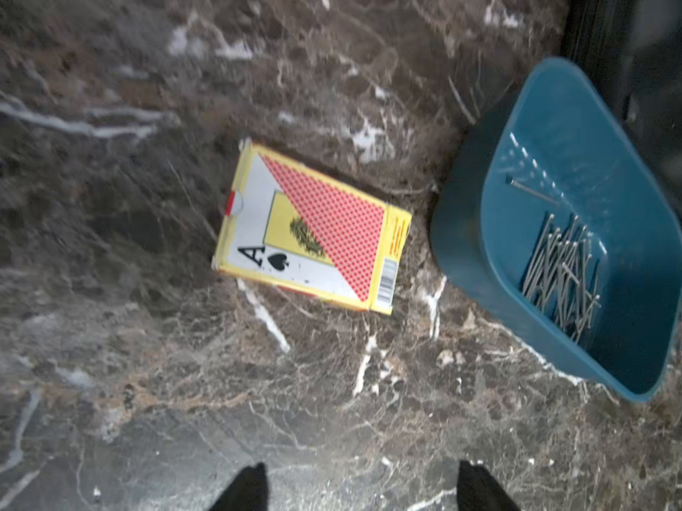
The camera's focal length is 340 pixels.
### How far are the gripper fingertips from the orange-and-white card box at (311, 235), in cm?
12.8 cm in a straight line.

